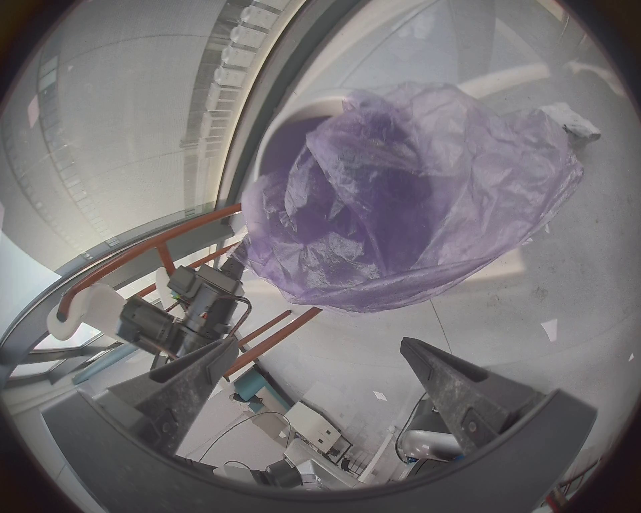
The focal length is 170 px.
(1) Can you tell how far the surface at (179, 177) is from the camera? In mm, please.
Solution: 521 millimetres
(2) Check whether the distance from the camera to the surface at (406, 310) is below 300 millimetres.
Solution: No
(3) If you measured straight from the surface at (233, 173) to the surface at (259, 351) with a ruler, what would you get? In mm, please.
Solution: 628 millimetres
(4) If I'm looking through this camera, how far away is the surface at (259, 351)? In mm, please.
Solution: 418 millimetres
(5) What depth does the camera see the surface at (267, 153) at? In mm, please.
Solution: 180 millimetres
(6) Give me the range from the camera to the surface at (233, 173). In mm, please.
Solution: 595 millimetres
